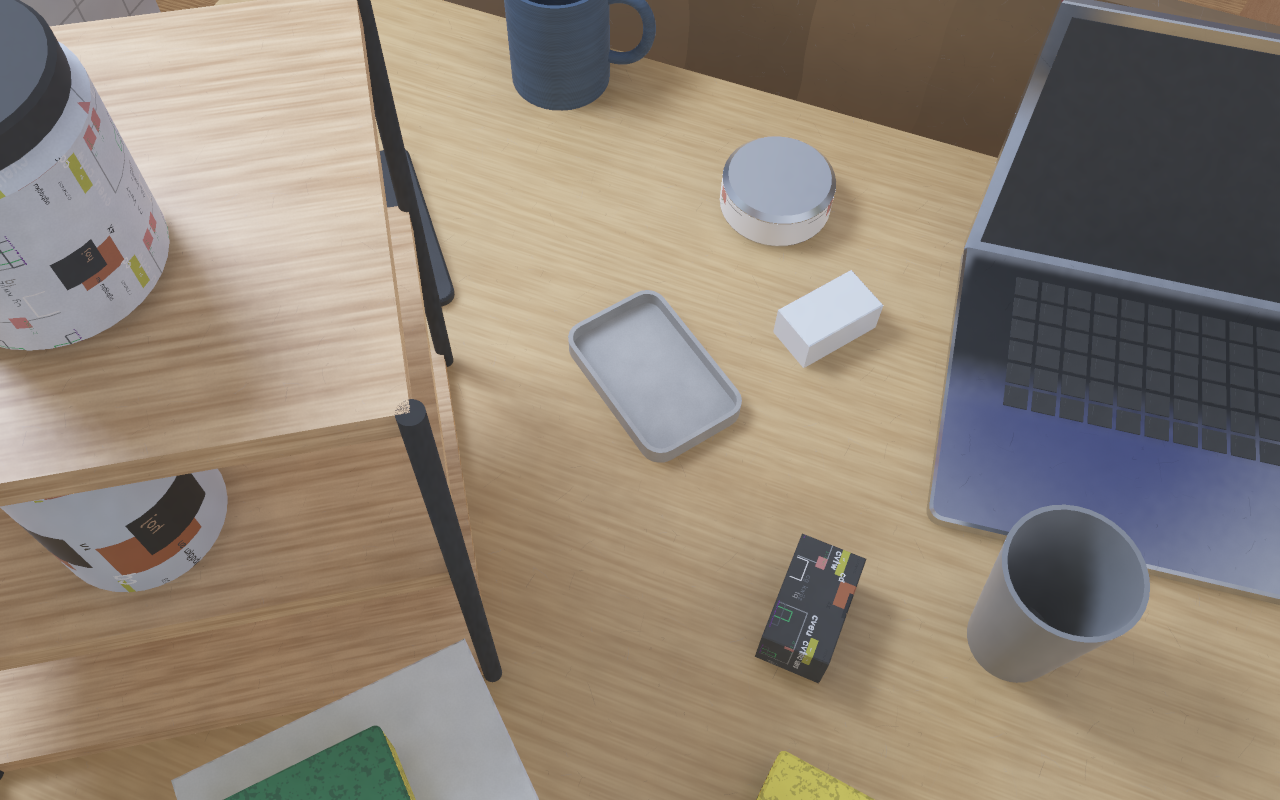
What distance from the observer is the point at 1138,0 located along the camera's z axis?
0.828 meters

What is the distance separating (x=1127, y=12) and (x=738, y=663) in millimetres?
453

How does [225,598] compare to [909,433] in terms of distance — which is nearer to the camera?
[225,598]

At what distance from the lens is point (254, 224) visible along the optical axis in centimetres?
45.1

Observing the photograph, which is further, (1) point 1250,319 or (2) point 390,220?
(1) point 1250,319

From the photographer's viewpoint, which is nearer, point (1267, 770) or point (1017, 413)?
point (1267, 770)

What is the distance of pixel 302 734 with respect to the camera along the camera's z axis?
506 millimetres

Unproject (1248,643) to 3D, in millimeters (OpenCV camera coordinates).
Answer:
(379, 152, 707)

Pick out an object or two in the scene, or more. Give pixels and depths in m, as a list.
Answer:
- can (777, 191): 0.836 m

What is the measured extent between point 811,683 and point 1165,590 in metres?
0.239

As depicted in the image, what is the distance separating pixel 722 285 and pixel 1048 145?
0.242 metres

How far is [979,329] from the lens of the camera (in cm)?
80.6

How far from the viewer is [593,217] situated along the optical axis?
86.5cm

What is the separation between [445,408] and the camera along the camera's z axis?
761 mm

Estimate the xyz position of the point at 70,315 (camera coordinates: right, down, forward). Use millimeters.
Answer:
(-202, -30, 402)

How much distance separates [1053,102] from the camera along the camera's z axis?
730 millimetres

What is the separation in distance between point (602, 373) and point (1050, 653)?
343 millimetres

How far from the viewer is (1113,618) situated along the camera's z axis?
2.053 ft
